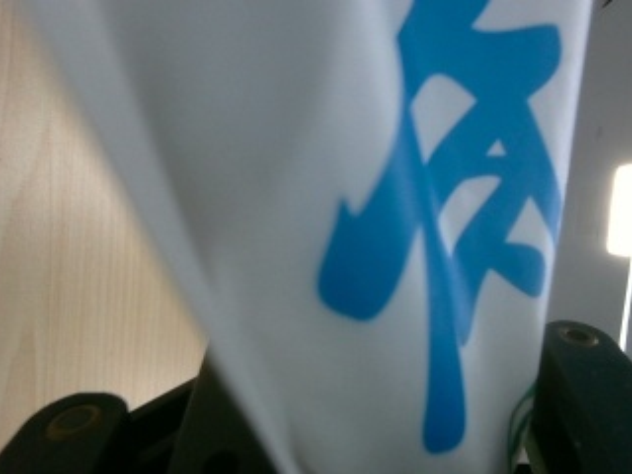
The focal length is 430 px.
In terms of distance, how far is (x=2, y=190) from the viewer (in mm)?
165

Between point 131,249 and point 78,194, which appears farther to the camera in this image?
point 131,249

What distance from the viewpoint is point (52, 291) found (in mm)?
195

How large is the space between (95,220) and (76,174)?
0.027 m

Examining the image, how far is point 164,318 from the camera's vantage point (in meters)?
0.315

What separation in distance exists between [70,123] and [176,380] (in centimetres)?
22.0

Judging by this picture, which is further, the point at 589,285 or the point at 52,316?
the point at 589,285

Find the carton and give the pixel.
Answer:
(372, 198)

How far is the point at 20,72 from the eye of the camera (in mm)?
168

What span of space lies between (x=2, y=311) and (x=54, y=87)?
0.092 m

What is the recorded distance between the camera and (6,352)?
0.569 ft

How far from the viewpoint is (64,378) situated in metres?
0.208

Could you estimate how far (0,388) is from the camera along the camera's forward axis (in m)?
0.172

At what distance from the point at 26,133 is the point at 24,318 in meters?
0.074

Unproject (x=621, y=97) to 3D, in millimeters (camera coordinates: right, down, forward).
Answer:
(1283, -586, 1707)

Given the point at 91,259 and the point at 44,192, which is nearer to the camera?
the point at 44,192

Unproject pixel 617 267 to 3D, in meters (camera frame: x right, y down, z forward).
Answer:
(1.279, 0.130, 1.729)

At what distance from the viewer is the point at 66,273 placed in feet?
0.667
